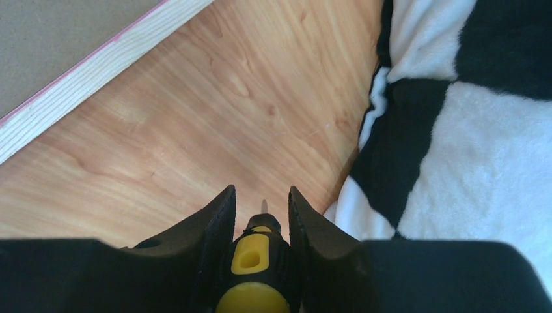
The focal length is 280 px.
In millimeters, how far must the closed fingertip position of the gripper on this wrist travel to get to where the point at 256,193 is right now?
141

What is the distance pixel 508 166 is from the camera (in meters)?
0.195

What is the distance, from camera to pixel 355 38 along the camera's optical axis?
281 millimetres

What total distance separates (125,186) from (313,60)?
19.1 centimetres

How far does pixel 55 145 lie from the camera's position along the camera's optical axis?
167 millimetres

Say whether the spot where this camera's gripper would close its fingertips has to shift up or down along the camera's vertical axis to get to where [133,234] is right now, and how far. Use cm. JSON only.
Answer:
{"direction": "down", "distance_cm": 4.4}

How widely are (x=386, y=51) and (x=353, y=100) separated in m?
0.062

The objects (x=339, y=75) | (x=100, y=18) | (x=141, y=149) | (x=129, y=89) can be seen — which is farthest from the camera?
(x=339, y=75)

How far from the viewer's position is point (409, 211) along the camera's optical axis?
26.3 centimetres

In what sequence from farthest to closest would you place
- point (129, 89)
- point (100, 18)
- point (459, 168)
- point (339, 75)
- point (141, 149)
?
point (339, 75) > point (459, 168) > point (141, 149) > point (129, 89) > point (100, 18)

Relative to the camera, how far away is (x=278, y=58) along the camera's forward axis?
0.237 m

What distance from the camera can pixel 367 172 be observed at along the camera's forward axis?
1.070 ft

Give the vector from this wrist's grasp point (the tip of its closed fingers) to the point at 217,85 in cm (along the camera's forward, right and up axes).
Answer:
(6.5, -3.7, 7.2)

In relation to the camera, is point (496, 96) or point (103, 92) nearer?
point (103, 92)

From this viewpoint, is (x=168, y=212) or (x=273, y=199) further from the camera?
(x=273, y=199)

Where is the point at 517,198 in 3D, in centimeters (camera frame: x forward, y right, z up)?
(19.5, 17.2, -3.1)

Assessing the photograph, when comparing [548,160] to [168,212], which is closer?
[548,160]

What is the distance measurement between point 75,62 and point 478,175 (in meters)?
0.280

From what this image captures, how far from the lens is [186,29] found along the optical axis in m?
0.184

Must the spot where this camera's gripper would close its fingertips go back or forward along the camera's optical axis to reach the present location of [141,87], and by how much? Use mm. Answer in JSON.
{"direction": "forward", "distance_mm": 33}

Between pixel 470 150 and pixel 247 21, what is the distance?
0.641 ft

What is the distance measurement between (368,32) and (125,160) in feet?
0.844

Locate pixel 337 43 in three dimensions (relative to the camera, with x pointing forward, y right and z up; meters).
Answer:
(0.270, 0.062, 0.108)

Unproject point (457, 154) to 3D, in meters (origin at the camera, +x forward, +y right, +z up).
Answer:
(0.221, 0.147, 0.000)

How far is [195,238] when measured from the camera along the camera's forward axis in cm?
7.9

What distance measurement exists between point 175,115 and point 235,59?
0.063m

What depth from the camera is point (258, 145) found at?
264 millimetres
